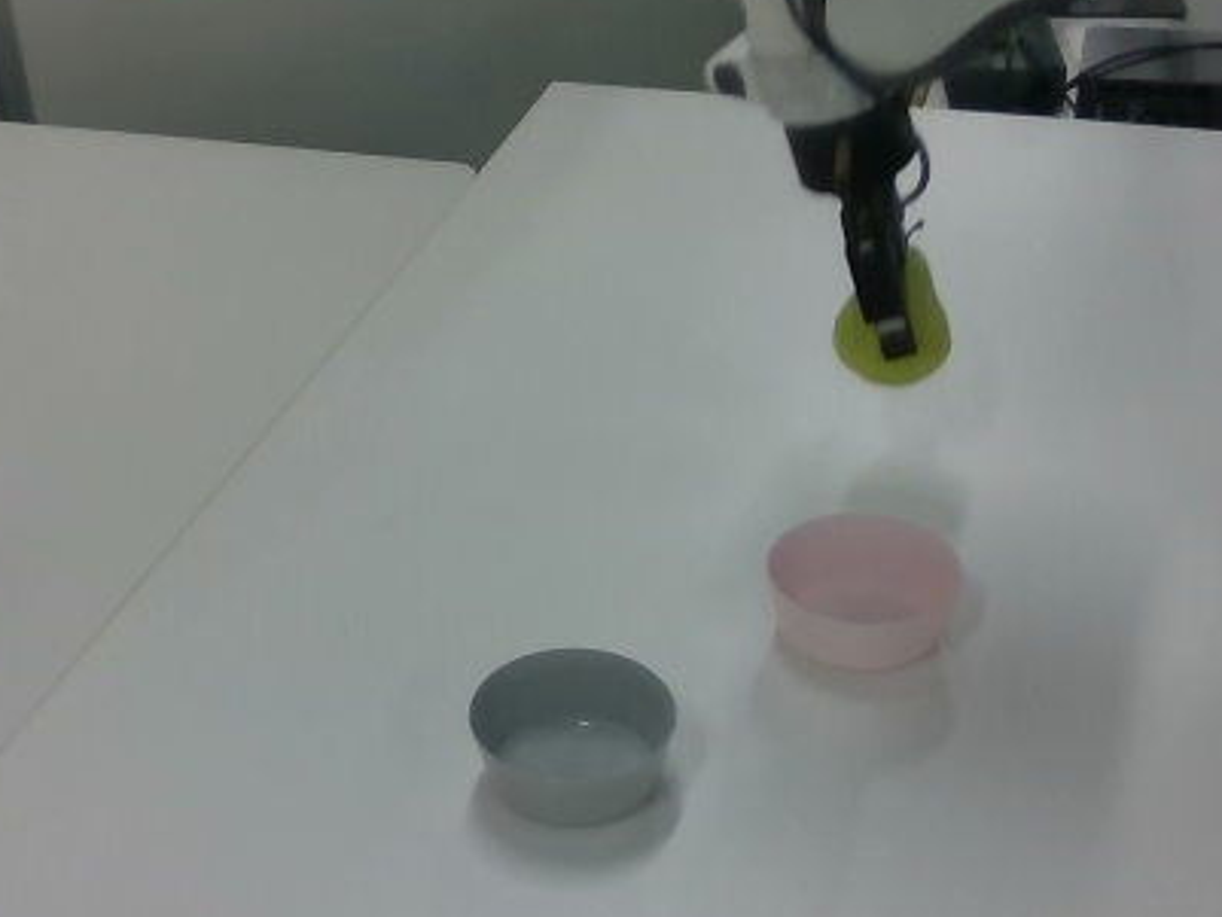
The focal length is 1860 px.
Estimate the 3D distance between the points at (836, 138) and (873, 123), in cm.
2.3
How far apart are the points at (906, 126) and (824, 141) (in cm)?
5.4
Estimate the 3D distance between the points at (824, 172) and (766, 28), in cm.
9.9
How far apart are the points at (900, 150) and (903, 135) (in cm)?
0.9
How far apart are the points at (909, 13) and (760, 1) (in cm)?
15.0
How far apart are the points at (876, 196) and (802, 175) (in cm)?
4.7
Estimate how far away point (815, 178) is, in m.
1.141
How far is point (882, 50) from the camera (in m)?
0.955
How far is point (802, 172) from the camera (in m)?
1.148
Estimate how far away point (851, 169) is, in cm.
112.3
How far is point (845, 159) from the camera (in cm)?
112.1
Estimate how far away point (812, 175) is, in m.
1.141
